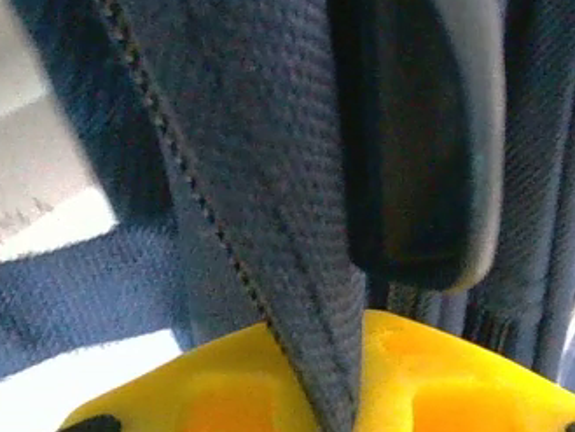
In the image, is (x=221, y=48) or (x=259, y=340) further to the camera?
(x=259, y=340)

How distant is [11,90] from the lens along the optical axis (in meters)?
0.130

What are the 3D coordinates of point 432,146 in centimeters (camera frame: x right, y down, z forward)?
(1.3, -0.6, 5.9)

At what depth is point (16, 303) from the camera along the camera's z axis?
123mm

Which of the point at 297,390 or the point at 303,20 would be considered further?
the point at 297,390

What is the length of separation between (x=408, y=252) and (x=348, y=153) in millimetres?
11

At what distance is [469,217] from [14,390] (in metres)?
0.129

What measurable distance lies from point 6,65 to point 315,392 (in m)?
0.094

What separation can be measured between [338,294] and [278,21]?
0.026 meters

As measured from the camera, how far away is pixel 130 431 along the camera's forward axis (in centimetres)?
6.6

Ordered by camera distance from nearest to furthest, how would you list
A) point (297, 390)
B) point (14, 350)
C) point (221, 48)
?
point (221, 48) < point (297, 390) < point (14, 350)

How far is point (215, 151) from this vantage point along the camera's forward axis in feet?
0.171

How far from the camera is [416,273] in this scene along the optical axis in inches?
2.59

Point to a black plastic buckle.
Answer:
[411, 90]

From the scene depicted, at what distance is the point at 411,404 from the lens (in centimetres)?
7.1

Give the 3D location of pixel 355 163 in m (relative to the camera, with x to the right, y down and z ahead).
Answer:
(0.006, -0.005, 0.062)

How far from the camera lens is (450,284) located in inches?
2.61

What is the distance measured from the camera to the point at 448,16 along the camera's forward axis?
5.4 cm
